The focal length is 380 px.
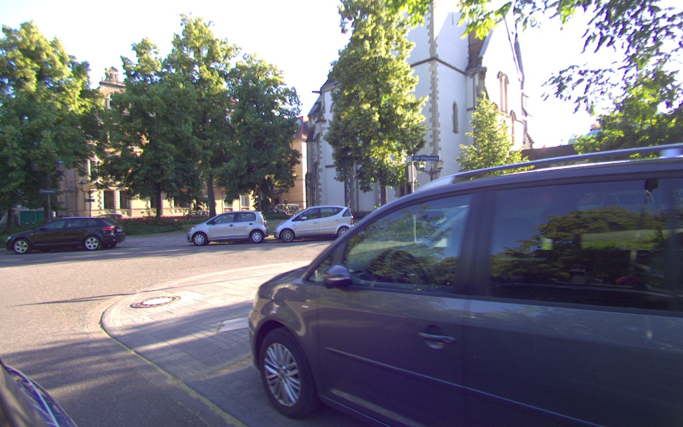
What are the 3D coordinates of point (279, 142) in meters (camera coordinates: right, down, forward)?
(-3.46, -3.88, 21.31)

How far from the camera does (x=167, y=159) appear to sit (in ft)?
78.3

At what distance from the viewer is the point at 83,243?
624 inches

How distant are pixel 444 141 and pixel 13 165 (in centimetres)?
2668

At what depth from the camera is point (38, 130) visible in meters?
19.8

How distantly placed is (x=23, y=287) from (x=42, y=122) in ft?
51.9

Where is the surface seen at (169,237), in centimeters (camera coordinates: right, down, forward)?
(-958, 129, 2137)

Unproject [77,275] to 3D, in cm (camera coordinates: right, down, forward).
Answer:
(-676, 153, 989)

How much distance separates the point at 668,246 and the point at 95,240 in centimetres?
1835

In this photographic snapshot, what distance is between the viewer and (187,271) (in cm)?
1038

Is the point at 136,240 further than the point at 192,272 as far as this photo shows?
Yes

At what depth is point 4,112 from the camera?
65.9ft

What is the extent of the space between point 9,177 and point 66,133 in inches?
216

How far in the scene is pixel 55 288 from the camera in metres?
8.16

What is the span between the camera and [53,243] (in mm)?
15600

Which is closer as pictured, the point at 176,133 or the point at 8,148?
the point at 8,148

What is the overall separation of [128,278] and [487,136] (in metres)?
21.4

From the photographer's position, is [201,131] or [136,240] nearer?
[136,240]

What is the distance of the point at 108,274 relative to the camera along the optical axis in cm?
1003

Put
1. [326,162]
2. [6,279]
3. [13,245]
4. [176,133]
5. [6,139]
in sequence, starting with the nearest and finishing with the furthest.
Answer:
1. [6,279]
2. [13,245]
3. [6,139]
4. [176,133]
5. [326,162]

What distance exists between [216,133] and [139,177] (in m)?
15.6

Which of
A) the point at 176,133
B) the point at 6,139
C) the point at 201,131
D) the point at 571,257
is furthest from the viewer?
the point at 201,131

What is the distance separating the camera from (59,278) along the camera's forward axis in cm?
937
